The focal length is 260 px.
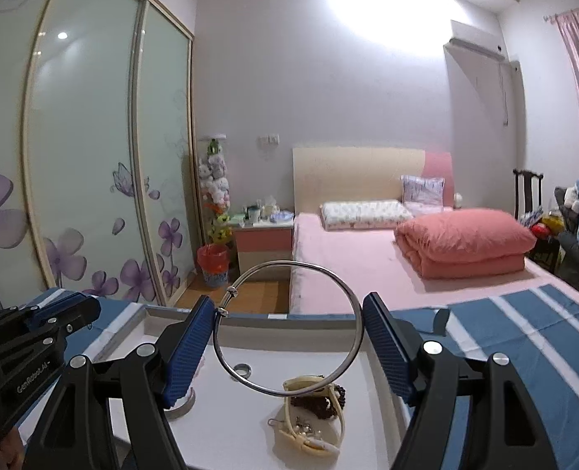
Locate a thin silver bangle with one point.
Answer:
(285,327)

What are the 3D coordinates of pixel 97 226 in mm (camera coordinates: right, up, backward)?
(-950, 37, -1010)

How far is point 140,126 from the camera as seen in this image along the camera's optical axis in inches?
50.80

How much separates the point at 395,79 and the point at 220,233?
2081 millimetres

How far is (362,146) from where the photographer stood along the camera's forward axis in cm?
204.0

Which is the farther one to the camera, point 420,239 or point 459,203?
point 459,203

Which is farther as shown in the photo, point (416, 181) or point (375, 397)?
point (416, 181)

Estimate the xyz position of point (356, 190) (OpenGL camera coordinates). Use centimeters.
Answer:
(56.0, 37.6, -207.4)

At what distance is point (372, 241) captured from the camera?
1.504 m

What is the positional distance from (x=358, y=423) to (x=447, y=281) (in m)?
1.033

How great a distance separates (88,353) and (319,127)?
7.029 ft

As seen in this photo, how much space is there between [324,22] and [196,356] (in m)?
2.596

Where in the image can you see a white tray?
[248, 323]

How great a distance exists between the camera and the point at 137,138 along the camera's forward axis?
4.096 ft

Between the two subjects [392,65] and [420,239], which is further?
[392,65]

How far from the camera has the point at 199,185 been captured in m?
2.123

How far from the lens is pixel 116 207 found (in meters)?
1.159

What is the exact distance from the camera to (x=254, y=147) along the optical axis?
209.8cm

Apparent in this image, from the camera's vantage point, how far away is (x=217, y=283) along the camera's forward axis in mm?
1943
